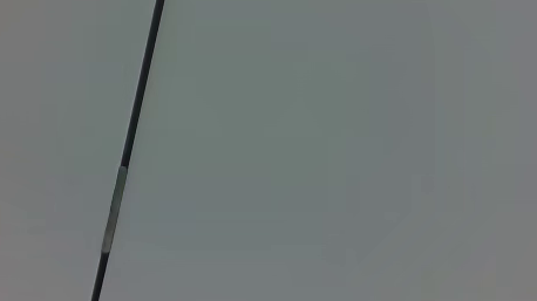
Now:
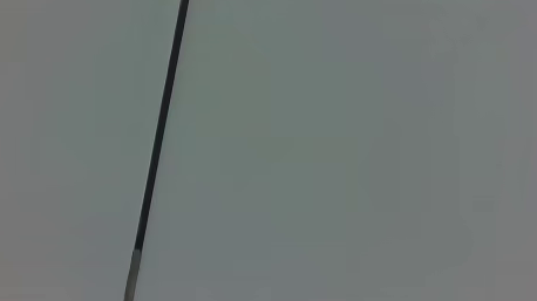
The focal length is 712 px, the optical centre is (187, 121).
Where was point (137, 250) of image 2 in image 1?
[123, 167]
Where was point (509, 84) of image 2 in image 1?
[499, 15]
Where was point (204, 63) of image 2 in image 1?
out of view
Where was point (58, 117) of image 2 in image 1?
[46, 33]
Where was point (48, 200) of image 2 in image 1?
[35, 116]
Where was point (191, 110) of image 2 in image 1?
[180, 31]
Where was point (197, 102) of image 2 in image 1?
[186, 23]
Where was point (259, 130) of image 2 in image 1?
[247, 54]
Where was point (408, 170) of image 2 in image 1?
[393, 98]
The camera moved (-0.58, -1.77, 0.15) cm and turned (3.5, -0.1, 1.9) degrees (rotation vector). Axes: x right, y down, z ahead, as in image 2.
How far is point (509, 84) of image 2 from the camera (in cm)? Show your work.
In image 1: (499, 15)
Lens distortion: small
Corrected for the turn = (499, 15) rotated by (-3.5, 0.1, -1.9) degrees = (495, 49)
Disparity in y = 49 - 84 = -35 px
Pixels from centre = 49 - 121 = -72 px
Depth = (focal length * move down - pixels from centre * move ahead) / disparity = (712 * (-1.77) - (-72) * 0.15) / (-35) = (-1260.24 - (-10.8)) / (-35) = -1249.44 / (-35) = 35.7 cm
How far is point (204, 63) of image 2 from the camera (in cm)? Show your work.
In image 1: out of view, so can't triangulate
Depth: about 35.5 cm
